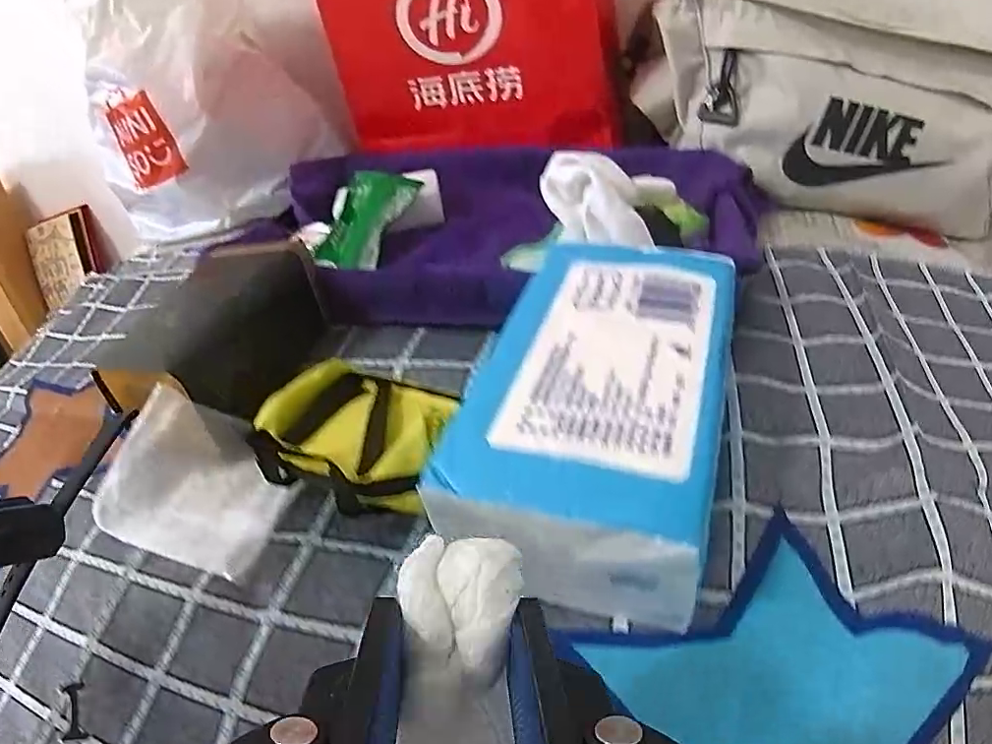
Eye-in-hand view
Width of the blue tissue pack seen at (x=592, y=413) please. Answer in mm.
87 millimetres.
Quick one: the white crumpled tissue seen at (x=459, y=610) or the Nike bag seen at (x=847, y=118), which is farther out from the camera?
The Nike bag.
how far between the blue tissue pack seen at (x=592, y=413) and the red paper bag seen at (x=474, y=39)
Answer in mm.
369 millimetres.
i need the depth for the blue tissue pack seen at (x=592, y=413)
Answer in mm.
191 millimetres.
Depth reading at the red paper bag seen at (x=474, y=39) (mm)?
387 millimetres.
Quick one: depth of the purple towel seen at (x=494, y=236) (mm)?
399 millimetres.
